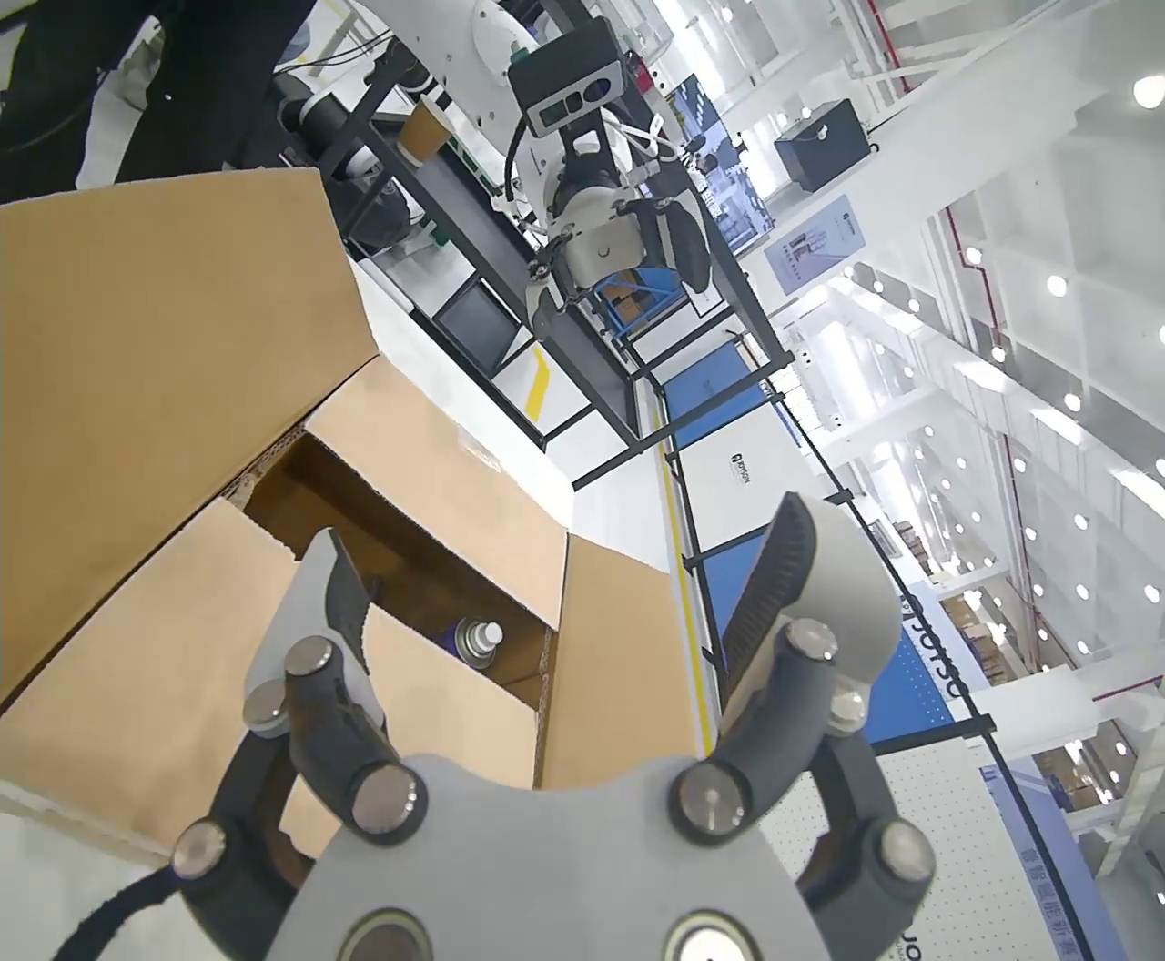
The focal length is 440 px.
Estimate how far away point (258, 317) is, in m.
0.221
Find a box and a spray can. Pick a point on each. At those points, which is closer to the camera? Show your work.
Box: pixel (204, 401), depth ≈ 19.3 cm
Spray can: pixel (471, 642), depth ≈ 34.2 cm
Compare the depths: 19.3 < 34.2
Answer: box
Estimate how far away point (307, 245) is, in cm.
25.5
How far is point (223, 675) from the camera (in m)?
0.169
